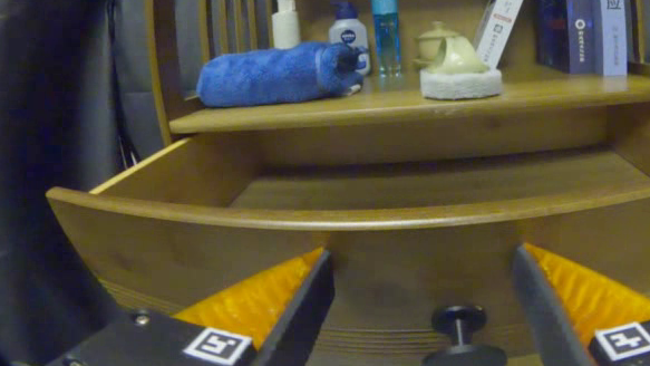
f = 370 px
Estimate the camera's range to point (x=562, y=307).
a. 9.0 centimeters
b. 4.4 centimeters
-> a.
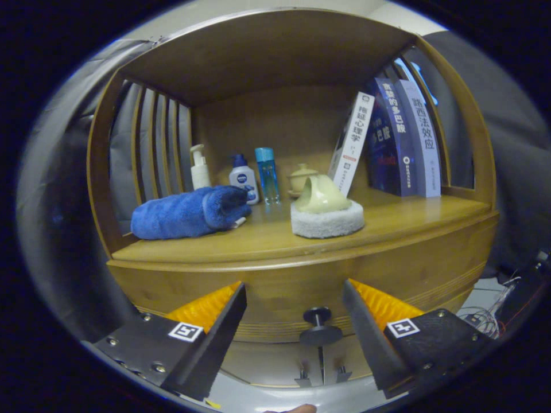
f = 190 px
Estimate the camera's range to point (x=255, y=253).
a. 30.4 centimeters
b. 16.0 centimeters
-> b.
